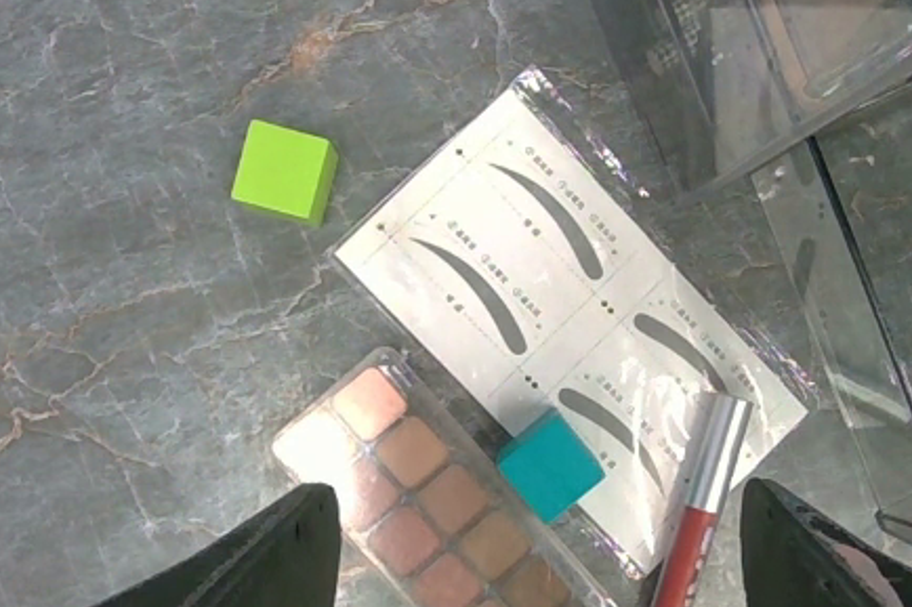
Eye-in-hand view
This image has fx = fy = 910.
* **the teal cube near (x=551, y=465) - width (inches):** 1
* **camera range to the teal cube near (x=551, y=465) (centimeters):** 28
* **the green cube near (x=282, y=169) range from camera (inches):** 11
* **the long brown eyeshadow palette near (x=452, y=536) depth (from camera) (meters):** 0.30
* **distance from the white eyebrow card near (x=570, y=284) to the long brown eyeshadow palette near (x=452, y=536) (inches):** 4
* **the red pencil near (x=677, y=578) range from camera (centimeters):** 30
